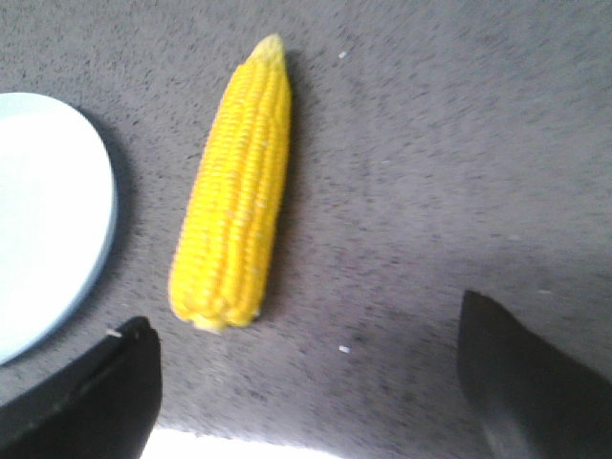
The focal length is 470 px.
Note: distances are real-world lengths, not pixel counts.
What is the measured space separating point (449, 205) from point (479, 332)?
173mm

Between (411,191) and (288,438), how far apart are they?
5.91 inches

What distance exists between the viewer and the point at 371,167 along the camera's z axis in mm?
285

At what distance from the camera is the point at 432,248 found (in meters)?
0.262

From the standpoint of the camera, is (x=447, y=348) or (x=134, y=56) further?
(x=134, y=56)

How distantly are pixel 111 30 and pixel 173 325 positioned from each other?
23.4 centimetres

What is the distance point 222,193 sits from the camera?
0.240 metres

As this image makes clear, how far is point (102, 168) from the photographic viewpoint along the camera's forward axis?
298mm

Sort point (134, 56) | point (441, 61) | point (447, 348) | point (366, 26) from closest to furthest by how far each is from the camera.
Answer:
point (447, 348) < point (441, 61) < point (366, 26) < point (134, 56)

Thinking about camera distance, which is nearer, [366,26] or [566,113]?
[566,113]

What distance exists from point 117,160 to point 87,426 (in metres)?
0.264

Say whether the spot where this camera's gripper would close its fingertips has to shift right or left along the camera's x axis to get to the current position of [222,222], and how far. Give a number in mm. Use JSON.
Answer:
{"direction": "left", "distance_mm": 43}

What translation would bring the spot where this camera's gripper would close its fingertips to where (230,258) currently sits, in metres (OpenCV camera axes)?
(-0.038, -0.012, 0.114)

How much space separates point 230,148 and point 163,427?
15.4 centimetres

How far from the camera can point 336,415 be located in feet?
0.792

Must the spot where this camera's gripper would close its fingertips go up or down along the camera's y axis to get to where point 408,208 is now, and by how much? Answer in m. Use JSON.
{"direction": "up", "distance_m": 0.037}

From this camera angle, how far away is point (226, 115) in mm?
263

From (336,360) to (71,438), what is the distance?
0.611 feet

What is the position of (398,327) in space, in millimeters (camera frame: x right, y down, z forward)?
(51, 58, 251)

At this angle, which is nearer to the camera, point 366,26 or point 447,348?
point 447,348

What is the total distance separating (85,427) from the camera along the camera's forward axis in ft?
0.268

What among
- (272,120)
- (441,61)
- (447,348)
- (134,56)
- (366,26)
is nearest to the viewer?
(447,348)

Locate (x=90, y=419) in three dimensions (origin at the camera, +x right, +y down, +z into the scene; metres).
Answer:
(-0.037, 0.035, 0.084)

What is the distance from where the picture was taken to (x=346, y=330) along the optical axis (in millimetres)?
255

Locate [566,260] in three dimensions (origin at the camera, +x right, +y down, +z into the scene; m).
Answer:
(0.138, 0.022, 0.248)

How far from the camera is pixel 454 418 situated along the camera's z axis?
0.232m

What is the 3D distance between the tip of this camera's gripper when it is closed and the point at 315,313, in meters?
0.146
